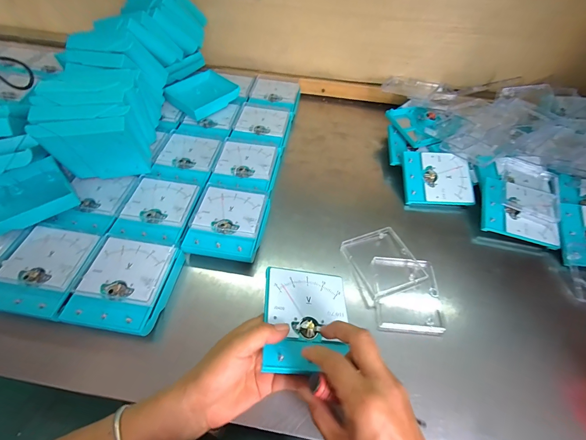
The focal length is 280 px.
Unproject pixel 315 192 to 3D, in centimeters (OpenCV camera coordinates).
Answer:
(3.9, -4.7, 49.1)

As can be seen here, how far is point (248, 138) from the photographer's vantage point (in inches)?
20.71

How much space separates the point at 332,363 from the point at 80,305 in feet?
0.993

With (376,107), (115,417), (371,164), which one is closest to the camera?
(115,417)

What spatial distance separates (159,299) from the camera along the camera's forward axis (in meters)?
0.352

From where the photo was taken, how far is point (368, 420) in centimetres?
20.4

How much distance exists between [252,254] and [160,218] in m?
0.148

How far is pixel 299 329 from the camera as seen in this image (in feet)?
0.994

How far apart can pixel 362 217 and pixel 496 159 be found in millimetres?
256

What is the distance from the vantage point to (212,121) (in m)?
0.551

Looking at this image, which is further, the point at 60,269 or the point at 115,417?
the point at 60,269

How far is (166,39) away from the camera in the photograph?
0.519 metres

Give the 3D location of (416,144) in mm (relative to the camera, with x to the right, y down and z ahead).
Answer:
(226, -139, 522)

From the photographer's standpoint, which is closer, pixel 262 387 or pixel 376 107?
pixel 262 387

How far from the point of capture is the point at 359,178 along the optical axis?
522 millimetres

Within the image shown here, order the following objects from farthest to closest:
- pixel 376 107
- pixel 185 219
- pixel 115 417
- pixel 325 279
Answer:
pixel 376 107 → pixel 185 219 → pixel 325 279 → pixel 115 417

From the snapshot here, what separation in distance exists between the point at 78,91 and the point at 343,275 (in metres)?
0.439

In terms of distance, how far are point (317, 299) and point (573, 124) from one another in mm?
646

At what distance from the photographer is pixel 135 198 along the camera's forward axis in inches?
16.94

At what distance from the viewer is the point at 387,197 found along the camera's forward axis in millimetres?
494

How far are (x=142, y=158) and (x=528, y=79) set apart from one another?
0.773 meters

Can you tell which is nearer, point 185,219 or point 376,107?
point 185,219

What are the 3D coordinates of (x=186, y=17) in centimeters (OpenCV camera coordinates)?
(-20.4, -38.6, 54.4)
